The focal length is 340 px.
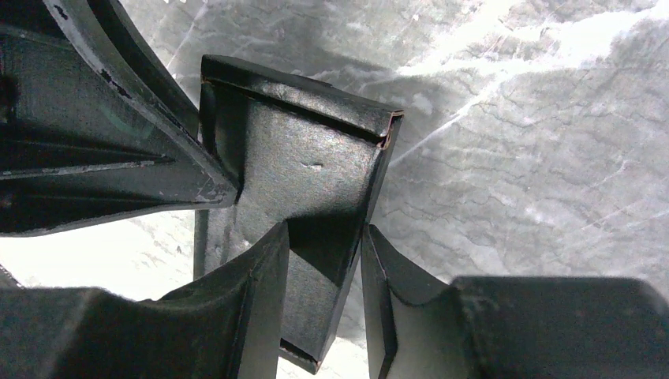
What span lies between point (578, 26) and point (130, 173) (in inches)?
6.15

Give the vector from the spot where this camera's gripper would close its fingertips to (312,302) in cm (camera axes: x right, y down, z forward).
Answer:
(-0.7, 3.3, 0.4)

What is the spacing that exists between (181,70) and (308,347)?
0.15m

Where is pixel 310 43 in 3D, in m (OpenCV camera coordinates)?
(-0.012, -0.059, 0.140)

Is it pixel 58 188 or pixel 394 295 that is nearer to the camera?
pixel 394 295

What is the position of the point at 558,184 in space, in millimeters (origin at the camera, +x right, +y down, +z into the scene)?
(77, -1, 120)

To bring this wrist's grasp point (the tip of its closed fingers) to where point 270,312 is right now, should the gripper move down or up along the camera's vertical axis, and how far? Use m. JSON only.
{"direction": "down", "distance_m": 0.019}

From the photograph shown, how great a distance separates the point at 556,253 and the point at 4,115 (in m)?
0.18

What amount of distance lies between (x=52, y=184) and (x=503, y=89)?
156 millimetres

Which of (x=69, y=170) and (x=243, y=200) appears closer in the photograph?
(x=69, y=170)

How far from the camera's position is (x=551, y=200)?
123mm

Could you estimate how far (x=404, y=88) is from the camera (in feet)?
0.43

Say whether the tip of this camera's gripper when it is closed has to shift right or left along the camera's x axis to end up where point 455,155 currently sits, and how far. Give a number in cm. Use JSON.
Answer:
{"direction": "right", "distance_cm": 5.0}

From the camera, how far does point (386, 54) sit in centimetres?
13.0

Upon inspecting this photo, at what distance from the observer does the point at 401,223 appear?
151mm

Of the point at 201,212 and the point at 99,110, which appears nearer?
the point at 99,110

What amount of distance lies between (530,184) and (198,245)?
0.15 m

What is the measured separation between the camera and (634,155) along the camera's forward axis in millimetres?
109

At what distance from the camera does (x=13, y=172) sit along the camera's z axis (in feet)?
0.31

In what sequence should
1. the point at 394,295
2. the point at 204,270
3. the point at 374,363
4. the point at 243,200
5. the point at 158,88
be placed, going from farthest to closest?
the point at 204,270, the point at 243,200, the point at 158,88, the point at 374,363, the point at 394,295

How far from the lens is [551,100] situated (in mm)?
113

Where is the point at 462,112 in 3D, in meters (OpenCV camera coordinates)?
(0.045, -0.028, 0.126)

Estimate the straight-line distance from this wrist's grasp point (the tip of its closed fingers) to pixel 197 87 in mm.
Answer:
99

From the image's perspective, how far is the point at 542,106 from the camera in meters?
0.12

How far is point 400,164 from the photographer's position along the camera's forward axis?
14.2cm

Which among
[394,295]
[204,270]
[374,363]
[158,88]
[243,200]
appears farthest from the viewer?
[204,270]

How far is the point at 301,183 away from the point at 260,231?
35 millimetres
